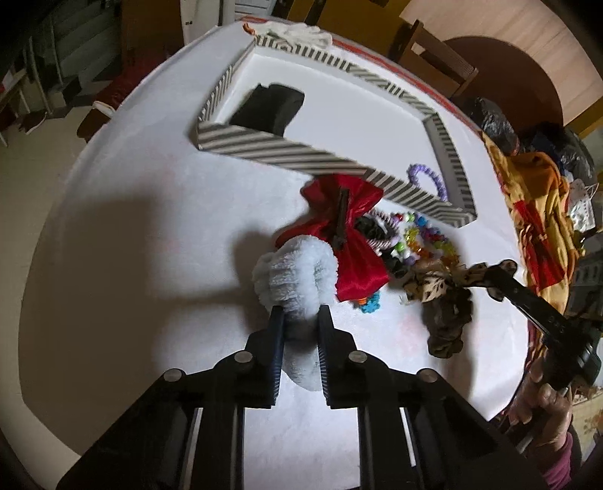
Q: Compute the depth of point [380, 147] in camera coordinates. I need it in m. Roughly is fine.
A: 0.26 m
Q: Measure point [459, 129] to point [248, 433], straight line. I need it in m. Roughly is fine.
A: 0.70 m
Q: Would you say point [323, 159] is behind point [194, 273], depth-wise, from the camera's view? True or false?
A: true
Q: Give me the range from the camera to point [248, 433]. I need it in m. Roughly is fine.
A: 0.13 m
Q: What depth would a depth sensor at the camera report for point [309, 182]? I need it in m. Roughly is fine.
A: 0.20 m
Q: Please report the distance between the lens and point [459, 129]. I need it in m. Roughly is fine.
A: 0.43 m
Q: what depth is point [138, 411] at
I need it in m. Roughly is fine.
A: 0.04 m
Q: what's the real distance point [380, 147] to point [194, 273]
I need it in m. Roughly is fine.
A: 0.25 m
